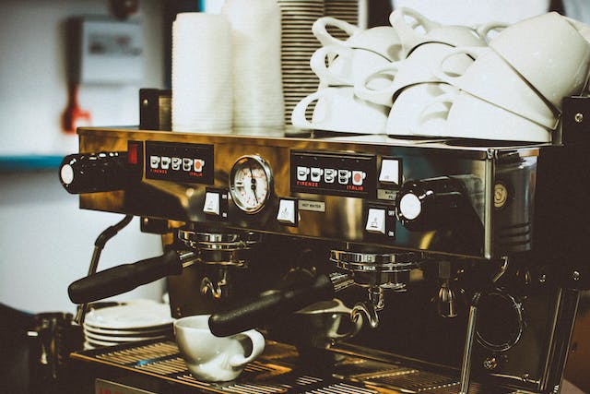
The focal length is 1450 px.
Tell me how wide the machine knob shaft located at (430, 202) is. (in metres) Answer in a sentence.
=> My estimate is 0.05 meters.
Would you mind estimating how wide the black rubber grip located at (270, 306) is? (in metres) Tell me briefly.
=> Around 0.03 meters, I'd say.
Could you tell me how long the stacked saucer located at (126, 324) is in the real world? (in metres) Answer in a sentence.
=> I'd guess 0.12 meters.
